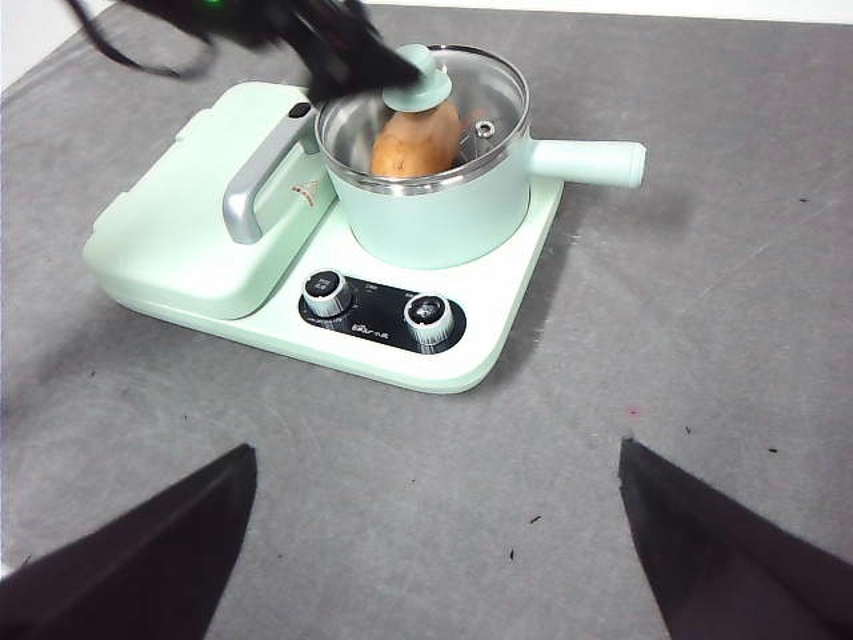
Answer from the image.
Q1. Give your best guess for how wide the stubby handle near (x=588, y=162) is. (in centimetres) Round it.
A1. Just about 3 cm.

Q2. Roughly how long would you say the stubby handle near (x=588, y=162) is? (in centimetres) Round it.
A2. Estimated 8 cm.

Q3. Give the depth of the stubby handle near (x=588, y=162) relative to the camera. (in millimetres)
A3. Its depth is about 424 mm.

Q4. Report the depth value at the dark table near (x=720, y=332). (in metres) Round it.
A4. About 0.46 m.

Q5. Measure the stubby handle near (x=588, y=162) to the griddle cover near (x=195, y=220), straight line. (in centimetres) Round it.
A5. The distance is about 31 cm.

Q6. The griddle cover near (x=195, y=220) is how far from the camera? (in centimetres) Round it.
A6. It's 49 cm away.

